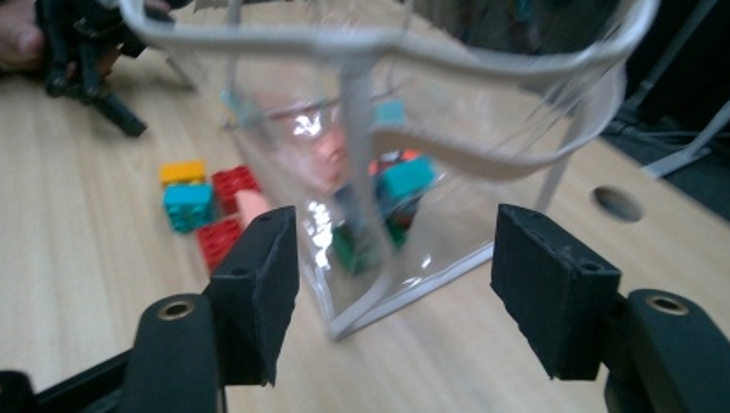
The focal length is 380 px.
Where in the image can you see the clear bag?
[432,128]

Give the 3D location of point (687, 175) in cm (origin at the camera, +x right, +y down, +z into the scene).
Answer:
(129.9, -12.7, 151.4)

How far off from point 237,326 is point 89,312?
0.764 feet

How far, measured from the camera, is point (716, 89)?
156.7 centimetres

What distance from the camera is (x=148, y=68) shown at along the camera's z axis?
0.43m

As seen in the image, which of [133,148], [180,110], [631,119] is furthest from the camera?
[631,119]

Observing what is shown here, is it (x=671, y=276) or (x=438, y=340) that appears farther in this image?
(x=671, y=276)

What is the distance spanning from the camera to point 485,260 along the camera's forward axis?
11.96 inches

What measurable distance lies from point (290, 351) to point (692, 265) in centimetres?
35.3

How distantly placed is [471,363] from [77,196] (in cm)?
32.0

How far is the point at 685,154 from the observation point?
5.064ft

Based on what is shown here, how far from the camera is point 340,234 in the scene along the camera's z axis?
0.916 feet

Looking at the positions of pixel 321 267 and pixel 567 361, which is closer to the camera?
pixel 567 361

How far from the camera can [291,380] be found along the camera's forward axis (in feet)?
0.74

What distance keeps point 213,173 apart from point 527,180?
0.988 ft

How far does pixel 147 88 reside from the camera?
407mm

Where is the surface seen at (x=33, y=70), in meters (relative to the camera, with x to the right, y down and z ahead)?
(-0.347, -0.143, 0.396)

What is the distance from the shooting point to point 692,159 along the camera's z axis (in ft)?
5.06
